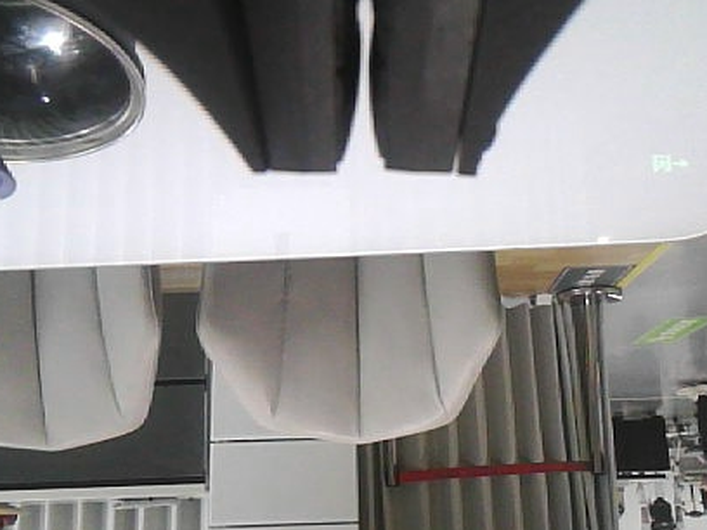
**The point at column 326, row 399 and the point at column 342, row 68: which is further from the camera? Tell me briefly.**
The point at column 326, row 399, I'd say.

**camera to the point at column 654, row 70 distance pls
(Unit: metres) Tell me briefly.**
Around 0.575 meters.

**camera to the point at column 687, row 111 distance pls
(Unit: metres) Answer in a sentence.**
The camera is 0.633 meters from the point at column 687, row 111.

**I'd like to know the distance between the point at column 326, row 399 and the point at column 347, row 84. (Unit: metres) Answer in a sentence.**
I'd say 1.132 meters.

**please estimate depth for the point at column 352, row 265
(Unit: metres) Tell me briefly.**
Close to 1.227 meters.

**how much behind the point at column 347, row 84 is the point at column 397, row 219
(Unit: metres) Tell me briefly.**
About 0.729 meters.

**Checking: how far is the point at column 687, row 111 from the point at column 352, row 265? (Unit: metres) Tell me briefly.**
Around 0.652 meters.

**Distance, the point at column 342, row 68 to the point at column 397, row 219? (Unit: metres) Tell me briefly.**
Best guess: 0.734 meters.

